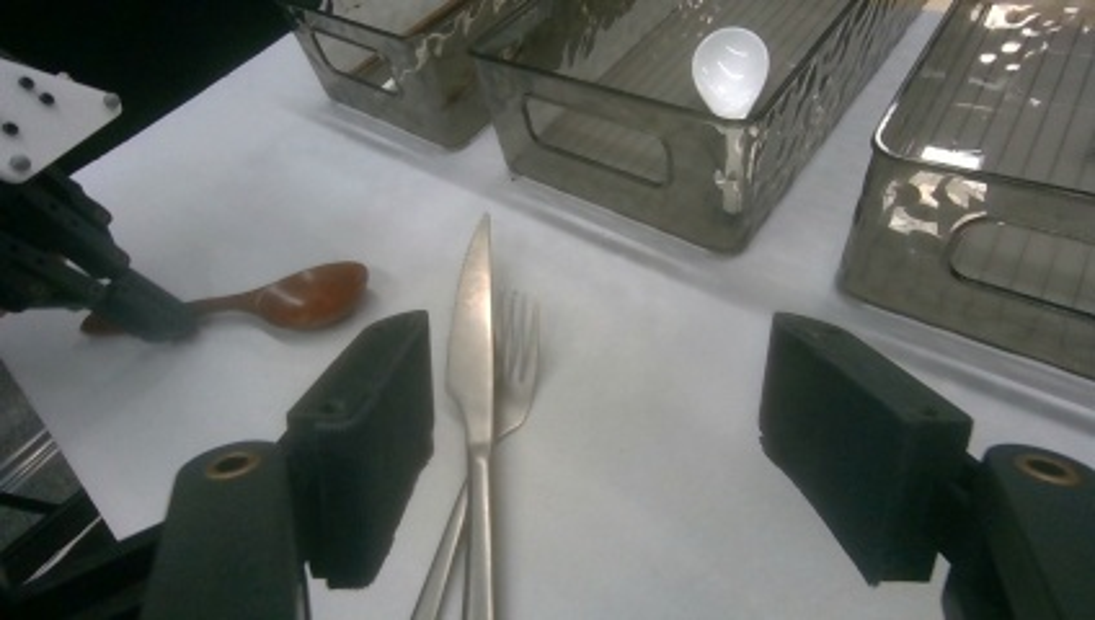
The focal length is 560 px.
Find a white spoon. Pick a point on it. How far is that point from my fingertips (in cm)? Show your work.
Where the fingertips would meet: at (591, 343), depth ~ 11.2 cm
White spoon: at (732, 52), depth ~ 32.6 cm
Ahead = object depth - fingertip depth = 32.6 - 11.2 = 21.4 cm
Right of the fingertips ~ 9.9 cm
Down from the fingertips ~ -15.6 cm
Straight-line distance = sqrt(ahead**2 + right**2 + down**2) = sqrt(21.4**2 + 9.9**2 + (-15.6)**2) = 28.3 cm
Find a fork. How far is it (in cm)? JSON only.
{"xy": [517, 316], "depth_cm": 27.1}
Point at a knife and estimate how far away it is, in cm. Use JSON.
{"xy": [468, 381], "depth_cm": 23.8}
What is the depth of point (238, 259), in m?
0.338
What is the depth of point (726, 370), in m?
0.234
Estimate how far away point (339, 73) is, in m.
0.382
